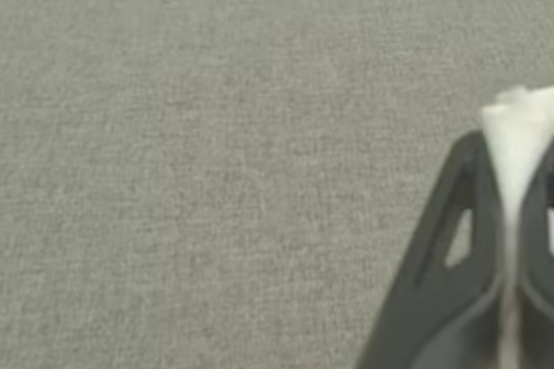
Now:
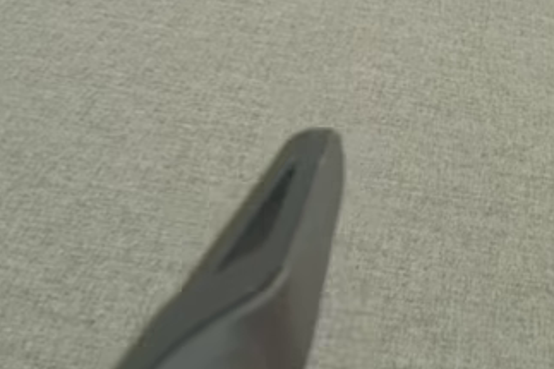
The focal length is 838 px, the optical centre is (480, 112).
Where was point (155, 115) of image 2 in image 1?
out of view
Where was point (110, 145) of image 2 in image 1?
out of view
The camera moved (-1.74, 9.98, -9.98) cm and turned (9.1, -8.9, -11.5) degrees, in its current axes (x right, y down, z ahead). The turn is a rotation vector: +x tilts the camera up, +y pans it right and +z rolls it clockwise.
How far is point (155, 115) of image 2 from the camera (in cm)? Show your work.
Same point in image 1: out of view, so can't triangulate
Estimated depth: about 26.1 cm
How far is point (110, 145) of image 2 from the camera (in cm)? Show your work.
Same point in image 1: out of view, so can't triangulate
Estimated depth: about 24.8 cm
